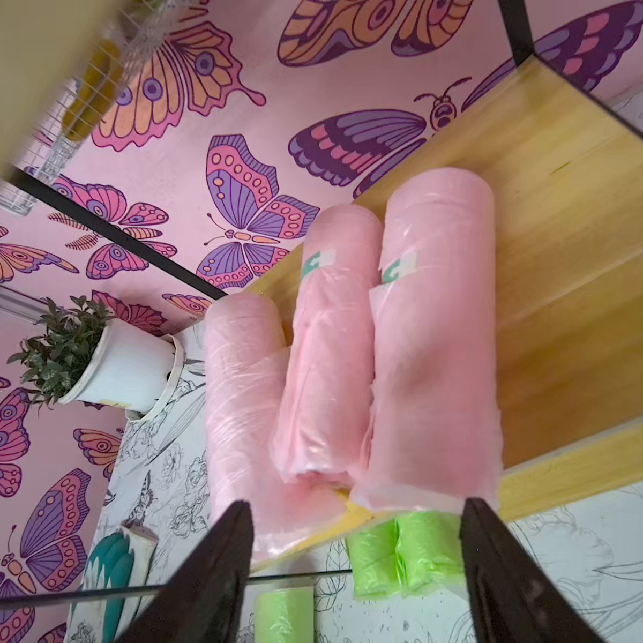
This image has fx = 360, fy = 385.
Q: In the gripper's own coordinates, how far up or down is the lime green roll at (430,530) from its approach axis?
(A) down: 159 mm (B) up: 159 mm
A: (A)
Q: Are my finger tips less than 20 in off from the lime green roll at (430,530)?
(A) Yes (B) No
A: (A)
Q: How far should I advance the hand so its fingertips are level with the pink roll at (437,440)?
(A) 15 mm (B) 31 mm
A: (B)
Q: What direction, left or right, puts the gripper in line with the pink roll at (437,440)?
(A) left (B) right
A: (B)
